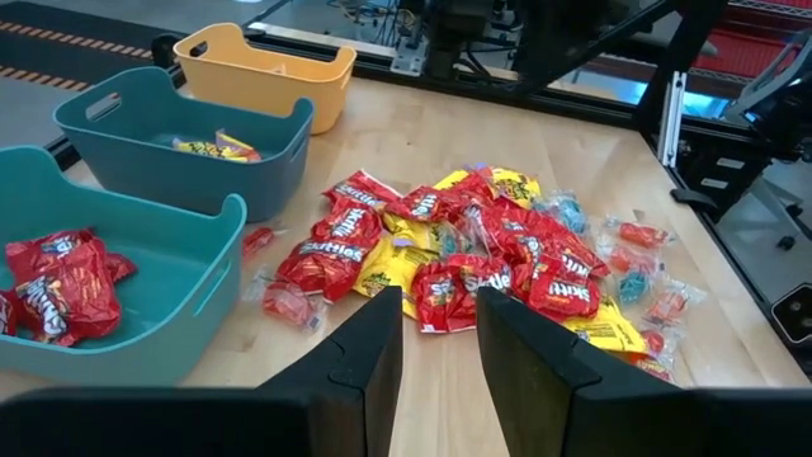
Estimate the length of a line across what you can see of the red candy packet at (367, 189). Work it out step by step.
Real size: about 7.0 cm
Edges: (335, 185), (399, 193)
Size in pixels = sqrt((399 - 335)^2 + (193 - 185)^2) = 64 px
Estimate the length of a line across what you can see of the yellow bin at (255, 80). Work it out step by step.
Real size: about 19.3 cm
Edges: (179, 59), (346, 93)
Size in pixels = sqrt((346 - 179)^2 + (93 - 59)^2) = 170 px
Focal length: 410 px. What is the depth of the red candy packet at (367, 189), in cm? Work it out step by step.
Depth = focal length * real size / size in pixels = 410 * 7.0 / 64 = 44.8 cm
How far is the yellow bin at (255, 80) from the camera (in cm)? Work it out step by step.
Depth = focal length * real size / size in pixels = 410 * 19.3 / 170 = 46.5 cm
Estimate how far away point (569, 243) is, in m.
0.41
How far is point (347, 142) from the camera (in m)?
0.53
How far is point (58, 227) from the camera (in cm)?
33.8
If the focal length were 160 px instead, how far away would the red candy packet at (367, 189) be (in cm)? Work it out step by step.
Depth = focal length * real size / size in pixels = 160 * 7.0 / 64 = 17.5 cm
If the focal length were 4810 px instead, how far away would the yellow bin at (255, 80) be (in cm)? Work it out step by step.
Depth = focal length * real size / size in pixels = 4810 * 19.3 / 170 = 546.1 cm
